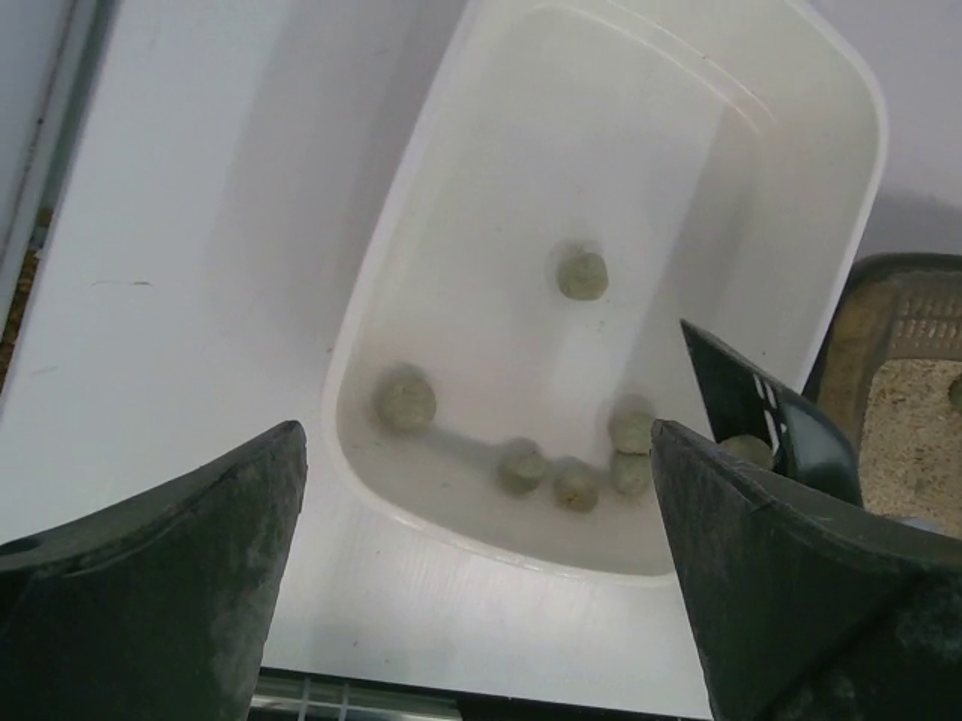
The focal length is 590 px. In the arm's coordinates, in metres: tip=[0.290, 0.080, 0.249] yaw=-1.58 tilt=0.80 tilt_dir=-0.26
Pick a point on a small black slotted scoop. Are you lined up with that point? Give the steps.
Small black slotted scoop: pixel (746, 404)
Spot straight below the gripper: (391, 353)
Error right in the picture ≈ 0.128 m
Error up in the picture ≈ -0.010 m
Picture right, in the arm's axes = (cos(yaw), sin(yaw)) = (cos(-1.58), sin(-1.58)) = (-0.009, -1.000)
Picture up, in the arm's axes = (-sin(yaw), cos(yaw)) = (1.000, -0.009)
Move = error right · picture right + error up · picture up = 0.128 · (-0.009, -1.000) + (-0.010) · (1.000, -0.009) = (-0.011, -0.128) m
New position = tip + move = (0.290, 0.080) + (-0.011, -0.128) = (0.279, -0.048) m
Distance to move = √((-0.011)² + (-0.128)²) = 0.128 m
Lined up (within 0.02 m)? 0.128 ≥ 0.02, so no
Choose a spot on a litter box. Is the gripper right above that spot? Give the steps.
Litter box: pixel (689, 141)
Spot straight below the gripper: (391, 353)
Error right in the picture ≈ 0.211 m
Error up in the picture ≈ 0.143 m
Picture right, in the arm's axes = (cos(yaw), sin(yaw)) = (cos(-1.58), sin(-1.58)) = (-0.009, -1.000)
Picture up, in the arm's axes = (-sin(yaw), cos(yaw)) = (1.000, -0.009)
Move = error right · picture right + error up · picture up = 0.211 · (-0.009, -1.000) + 0.143 · (1.000, -0.009) = (0.141, -0.212) m
New position = tip + move = (0.290, 0.080) + (0.141, -0.212) = (0.431, -0.132) m
Distance to move = √(0.141² + (-0.212)²) = 0.255 m
Lined up (within 0.02 m)? 0.255 ≥ 0.02, so no
